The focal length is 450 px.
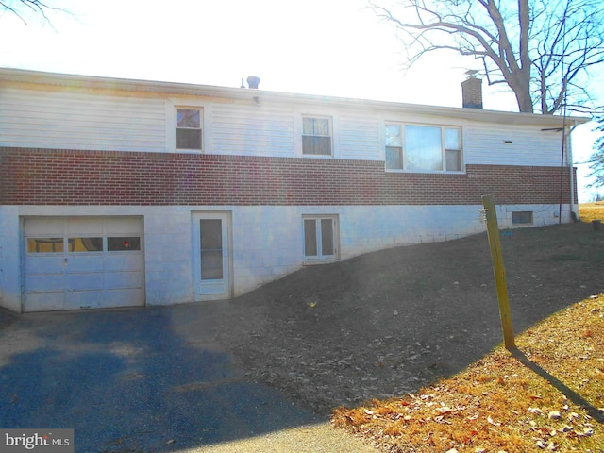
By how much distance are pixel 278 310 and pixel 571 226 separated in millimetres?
9949

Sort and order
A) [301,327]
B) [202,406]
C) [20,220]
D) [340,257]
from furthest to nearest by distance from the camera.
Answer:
[340,257]
[20,220]
[301,327]
[202,406]

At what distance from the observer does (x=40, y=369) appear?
20.5 ft

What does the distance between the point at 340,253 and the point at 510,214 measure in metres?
5.89

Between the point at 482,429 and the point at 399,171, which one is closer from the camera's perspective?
the point at 482,429

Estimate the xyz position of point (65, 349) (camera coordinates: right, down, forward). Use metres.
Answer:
(-3.78, 1.97, 7.23)

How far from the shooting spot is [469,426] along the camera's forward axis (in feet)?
13.3

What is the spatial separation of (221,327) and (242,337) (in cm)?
89

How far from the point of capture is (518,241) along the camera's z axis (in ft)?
38.4

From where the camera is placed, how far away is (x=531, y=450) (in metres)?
3.60

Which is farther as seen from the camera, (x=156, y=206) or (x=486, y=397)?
(x=156, y=206)

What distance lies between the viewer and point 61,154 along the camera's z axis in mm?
10180

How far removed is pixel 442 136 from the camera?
13617 millimetres

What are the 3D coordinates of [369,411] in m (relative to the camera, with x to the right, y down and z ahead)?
(0.69, 1.90, 4.63)

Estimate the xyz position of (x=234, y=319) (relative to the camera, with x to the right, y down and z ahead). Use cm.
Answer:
(-134, 185, 900)

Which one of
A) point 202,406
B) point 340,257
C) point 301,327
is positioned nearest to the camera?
point 202,406

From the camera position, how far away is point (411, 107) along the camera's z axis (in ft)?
42.1

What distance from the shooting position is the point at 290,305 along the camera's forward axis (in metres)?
9.51

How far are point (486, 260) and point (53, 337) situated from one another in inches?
341

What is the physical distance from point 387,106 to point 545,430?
33.5 feet

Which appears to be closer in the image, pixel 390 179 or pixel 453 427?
pixel 453 427

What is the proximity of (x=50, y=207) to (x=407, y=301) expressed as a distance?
7.94 meters

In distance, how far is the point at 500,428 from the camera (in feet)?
12.9
